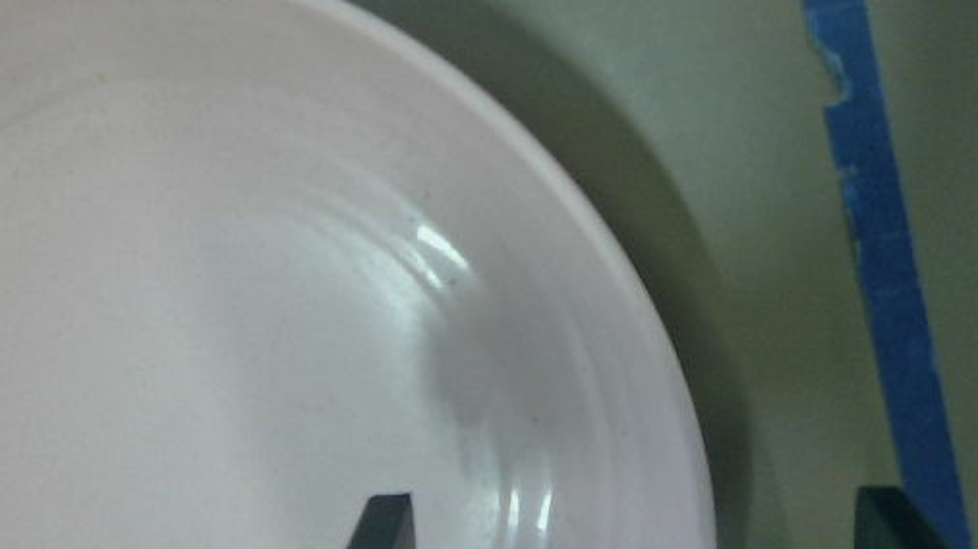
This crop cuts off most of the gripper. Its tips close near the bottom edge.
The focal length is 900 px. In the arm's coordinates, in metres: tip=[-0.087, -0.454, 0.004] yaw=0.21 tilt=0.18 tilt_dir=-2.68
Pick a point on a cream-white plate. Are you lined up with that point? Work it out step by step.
Cream-white plate: pixel (267, 277)
Where the gripper would land: (633, 517)
Gap right in the image ≈ -0.071 m
Gap up in the image ≈ 0.043 m
Image right, in the arm's axes = (cos(yaw), sin(yaw)) = (cos(0.21), sin(0.21)) = (0.978, 0.208)
Image up, in the arm's axes = (-sin(yaw), cos(yaw)) = (-0.208, 0.978)
Move = gap right · image right + gap up · image up = -0.071 · (0.978, 0.208) + 0.043 · (-0.208, 0.978) = (-0.078, 0.027) m
Goal = tip + move = (-0.087, -0.454) + (-0.078, 0.027) = (-0.165, -0.427) m
Distance to move = √((-0.078)² + 0.027²) = 0.083 m
Lined up (within 0.02 m)? 0.083 ≥ 0.02, so no
